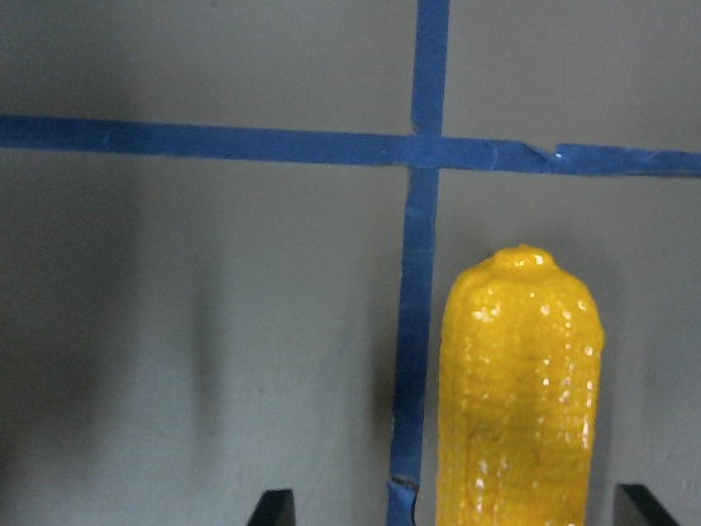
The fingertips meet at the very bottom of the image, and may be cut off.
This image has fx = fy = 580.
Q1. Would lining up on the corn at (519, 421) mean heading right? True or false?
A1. true

